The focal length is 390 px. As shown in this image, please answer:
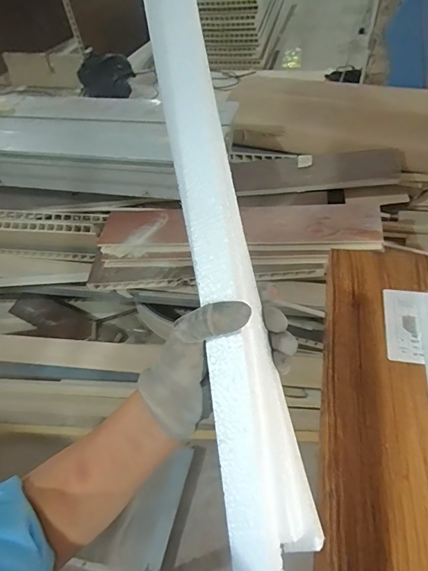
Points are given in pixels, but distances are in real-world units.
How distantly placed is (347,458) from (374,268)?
0.864ft

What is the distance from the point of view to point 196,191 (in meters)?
0.34

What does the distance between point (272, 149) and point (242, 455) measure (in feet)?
4.90

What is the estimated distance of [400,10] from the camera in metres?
1.56

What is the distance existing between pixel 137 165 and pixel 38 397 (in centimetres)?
109.5

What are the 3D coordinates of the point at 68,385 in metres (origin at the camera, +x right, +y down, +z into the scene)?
(-0.641, 0.444, 1.739)

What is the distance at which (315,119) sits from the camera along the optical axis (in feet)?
5.83

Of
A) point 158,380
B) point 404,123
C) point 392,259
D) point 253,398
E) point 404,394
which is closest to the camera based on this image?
point 253,398

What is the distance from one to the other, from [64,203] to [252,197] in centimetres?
82.3

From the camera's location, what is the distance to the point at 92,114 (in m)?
1.53

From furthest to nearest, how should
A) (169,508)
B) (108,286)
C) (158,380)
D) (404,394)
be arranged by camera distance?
(108,286) > (169,508) > (404,394) > (158,380)

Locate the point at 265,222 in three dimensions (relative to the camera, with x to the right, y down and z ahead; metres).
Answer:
(0.175, -0.209, 1.313)

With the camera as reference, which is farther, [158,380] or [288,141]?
[288,141]

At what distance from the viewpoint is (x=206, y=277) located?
0.32 metres

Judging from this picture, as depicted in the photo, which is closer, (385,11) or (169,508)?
(169,508)

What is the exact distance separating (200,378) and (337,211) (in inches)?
44.75

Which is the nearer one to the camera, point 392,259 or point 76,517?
point 76,517

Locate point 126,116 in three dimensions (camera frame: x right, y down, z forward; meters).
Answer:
(-0.328, -0.633, 1.498)

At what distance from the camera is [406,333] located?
0.46 meters

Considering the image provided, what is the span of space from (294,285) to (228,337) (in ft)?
3.59

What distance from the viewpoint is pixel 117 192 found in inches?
57.23

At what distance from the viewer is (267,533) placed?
26.8cm

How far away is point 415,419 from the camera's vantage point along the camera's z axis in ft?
1.30
